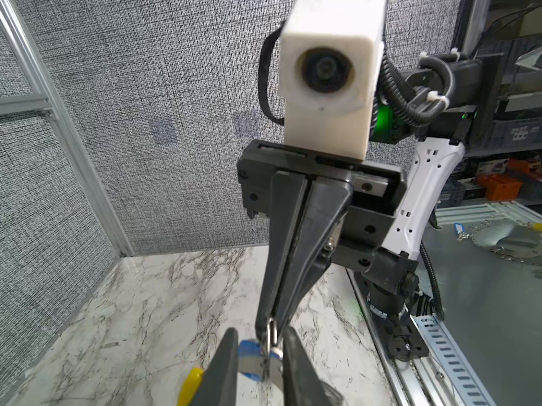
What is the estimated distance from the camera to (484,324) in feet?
1.49

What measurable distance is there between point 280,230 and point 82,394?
1.846ft

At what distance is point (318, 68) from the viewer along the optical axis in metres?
0.10

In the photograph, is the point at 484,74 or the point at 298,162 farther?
the point at 484,74

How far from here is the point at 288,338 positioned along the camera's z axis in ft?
0.27

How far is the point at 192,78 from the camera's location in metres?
0.58

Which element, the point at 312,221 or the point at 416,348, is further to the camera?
the point at 416,348

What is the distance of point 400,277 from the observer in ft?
1.32

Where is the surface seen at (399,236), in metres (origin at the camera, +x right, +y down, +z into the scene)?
(0.222, 0.055, 0.414)

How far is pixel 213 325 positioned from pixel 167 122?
50.6cm

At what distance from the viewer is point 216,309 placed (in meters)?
0.54

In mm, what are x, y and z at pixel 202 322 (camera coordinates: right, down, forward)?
(-157, 257, 509)

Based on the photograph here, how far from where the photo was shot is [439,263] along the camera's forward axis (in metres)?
0.59

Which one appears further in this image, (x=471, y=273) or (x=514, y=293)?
(x=471, y=273)

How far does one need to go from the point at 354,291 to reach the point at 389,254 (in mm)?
169

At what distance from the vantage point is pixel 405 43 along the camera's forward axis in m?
0.57

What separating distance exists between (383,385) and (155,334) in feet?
1.50

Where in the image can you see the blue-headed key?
(251,357)
